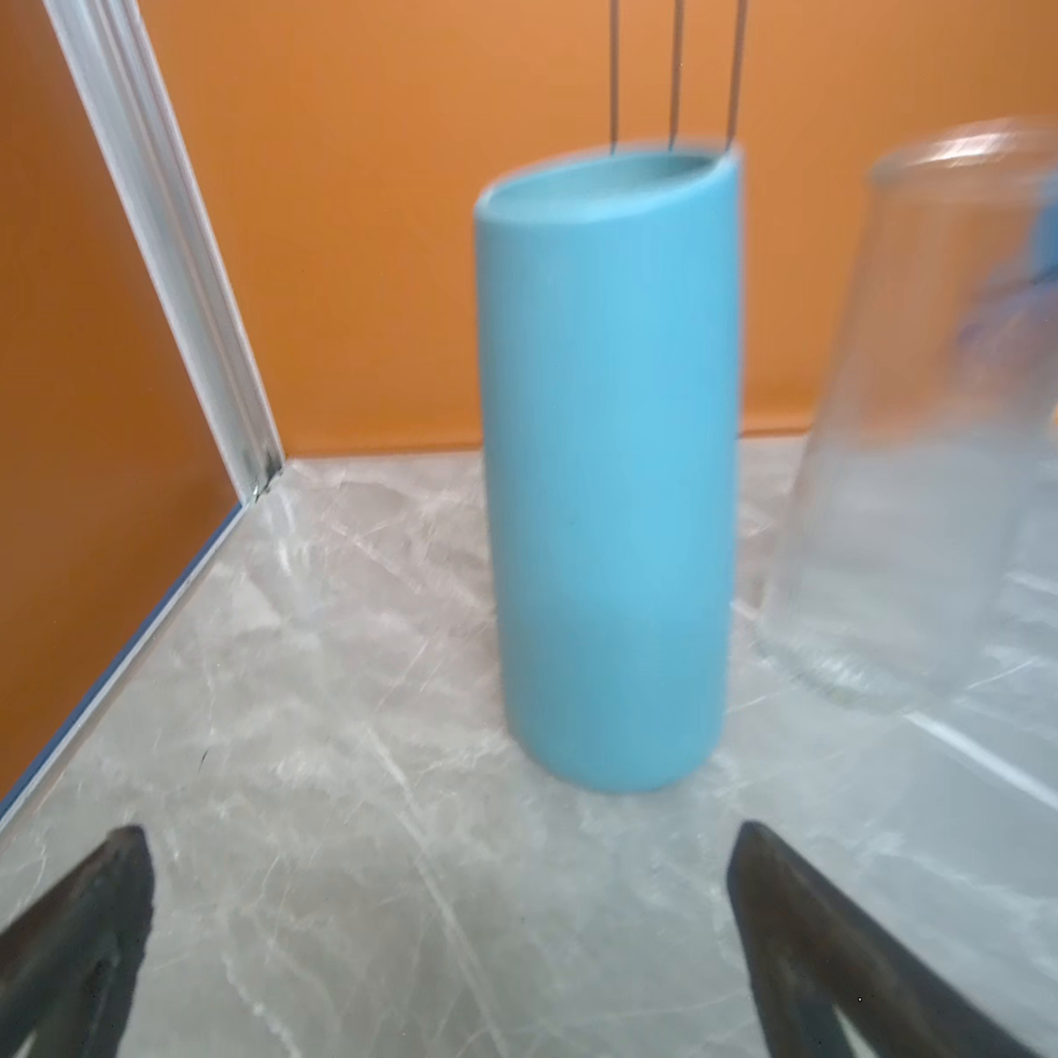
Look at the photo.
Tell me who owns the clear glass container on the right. I can't tell from the photo who owns it.
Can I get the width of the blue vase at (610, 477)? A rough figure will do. My estimate is 8 centimeters.
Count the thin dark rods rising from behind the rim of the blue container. There are three thin dark rods.
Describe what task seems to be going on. The gripper seems to be approaching the items on the counter, perhaps to pick one up, though nothing is being held between its fingers yet.
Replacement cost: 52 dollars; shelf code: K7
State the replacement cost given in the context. 52 dollars
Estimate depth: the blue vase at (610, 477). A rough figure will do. 17 centimeters from the camera.
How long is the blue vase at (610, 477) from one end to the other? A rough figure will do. My estimate is 22 centimeters.
